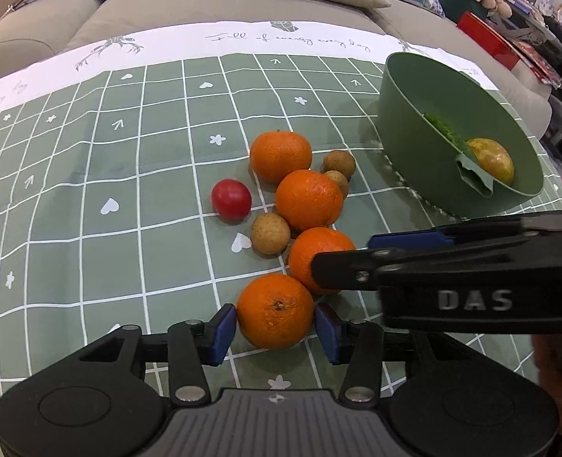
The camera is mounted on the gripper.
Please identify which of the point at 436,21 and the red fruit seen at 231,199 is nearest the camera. It's the red fruit seen at 231,199.
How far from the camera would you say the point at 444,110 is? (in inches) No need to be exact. It's roughly 12 in from the lens.
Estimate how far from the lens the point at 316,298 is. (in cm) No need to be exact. Around 18 cm.
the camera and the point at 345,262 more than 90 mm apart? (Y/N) Y.
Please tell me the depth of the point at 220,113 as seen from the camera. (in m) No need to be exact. About 0.26 m.
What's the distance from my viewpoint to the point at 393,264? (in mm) Around 98 mm.
